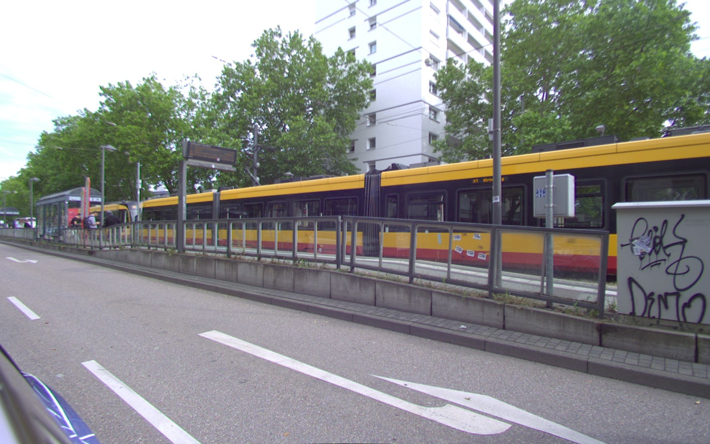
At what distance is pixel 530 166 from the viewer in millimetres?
9902

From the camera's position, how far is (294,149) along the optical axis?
3540 cm

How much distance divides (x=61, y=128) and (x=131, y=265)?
1998 inches

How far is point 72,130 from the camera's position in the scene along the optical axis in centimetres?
5020

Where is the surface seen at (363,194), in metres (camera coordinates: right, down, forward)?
(0.53, -0.94, 13.71)

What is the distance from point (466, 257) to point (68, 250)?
63.0ft

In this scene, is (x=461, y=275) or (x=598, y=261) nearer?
(x=461, y=275)

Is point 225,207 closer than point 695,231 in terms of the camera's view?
No

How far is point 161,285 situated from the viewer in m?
9.19

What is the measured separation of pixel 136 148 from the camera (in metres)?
37.9

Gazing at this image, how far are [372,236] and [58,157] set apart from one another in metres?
62.9

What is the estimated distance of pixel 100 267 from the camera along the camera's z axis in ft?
43.9

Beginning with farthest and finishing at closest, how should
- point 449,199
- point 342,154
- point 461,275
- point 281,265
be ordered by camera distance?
point 342,154 → point 449,199 → point 281,265 → point 461,275

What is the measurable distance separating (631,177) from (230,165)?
35.6ft

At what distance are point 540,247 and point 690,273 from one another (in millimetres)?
6099

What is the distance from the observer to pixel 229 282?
8.63 m

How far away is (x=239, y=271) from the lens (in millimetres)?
8345

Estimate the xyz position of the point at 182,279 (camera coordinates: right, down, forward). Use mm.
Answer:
(-4258, 1467, 9420)

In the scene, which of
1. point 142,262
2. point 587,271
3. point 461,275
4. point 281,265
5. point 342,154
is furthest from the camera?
point 342,154

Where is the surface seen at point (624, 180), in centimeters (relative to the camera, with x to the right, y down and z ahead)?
(638, -90, 857)

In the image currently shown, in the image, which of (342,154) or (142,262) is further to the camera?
(342,154)

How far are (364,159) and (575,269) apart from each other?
3561cm

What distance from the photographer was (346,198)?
14142 millimetres
